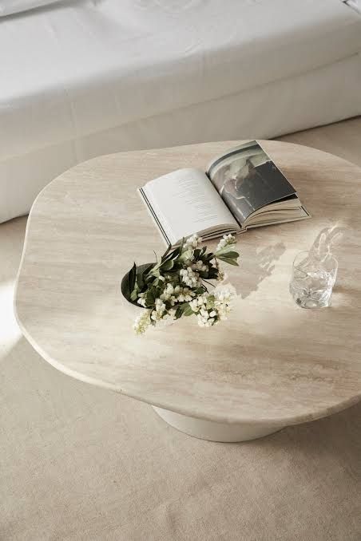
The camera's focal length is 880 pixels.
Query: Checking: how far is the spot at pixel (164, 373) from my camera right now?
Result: 2.05m
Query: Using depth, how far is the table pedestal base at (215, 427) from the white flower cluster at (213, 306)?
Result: 0.57m
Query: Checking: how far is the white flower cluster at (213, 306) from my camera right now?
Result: 1.98m
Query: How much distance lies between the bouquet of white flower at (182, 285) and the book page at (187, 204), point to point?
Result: 0.43m
